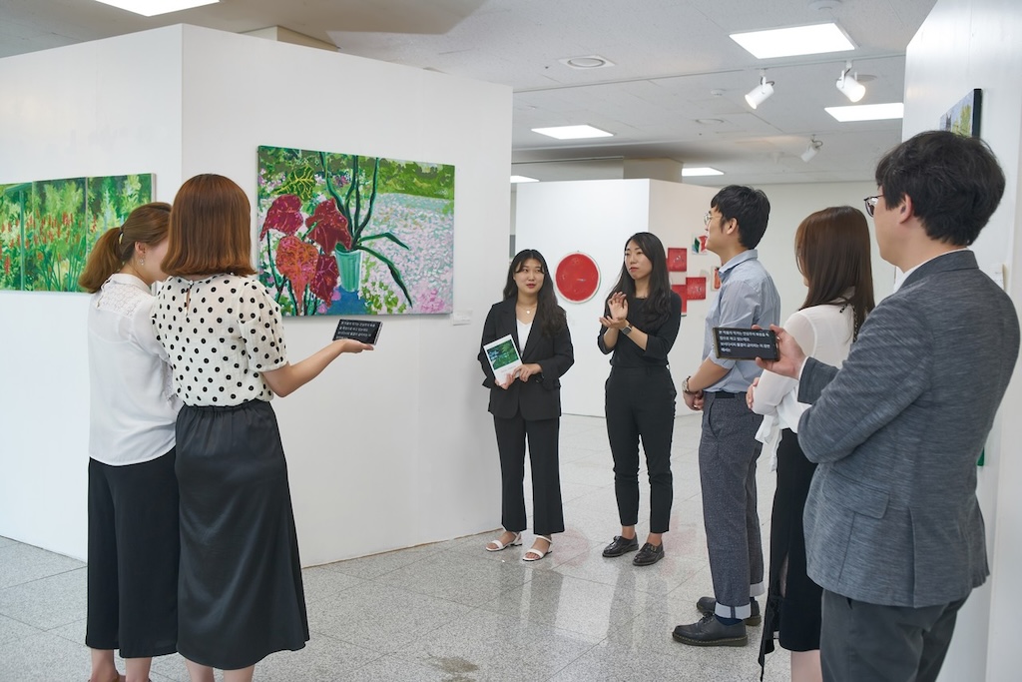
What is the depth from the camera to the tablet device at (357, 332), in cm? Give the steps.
Opposite edges: (336, 328), (378, 333)
Actual size across the view ≈ 13.4 cm
Apparent size = √((378 - 336)² + (333 - 328)²) = 42 px
Focal length ≈ 910 px
Depth = focal length · actual size / apparent size = 910 · 13.4 / 42 = 290.3 cm
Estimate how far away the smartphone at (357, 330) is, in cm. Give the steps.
Opposite edges: (336, 328), (378, 333)
Actual size across the view ≈ 13.4 cm
Apparent size = √((378 - 336)² + (333 - 328)²) = 42 px
Depth = focal length · actual size / apparent size = 910 · 13.4 / 42 = 290.3 cm
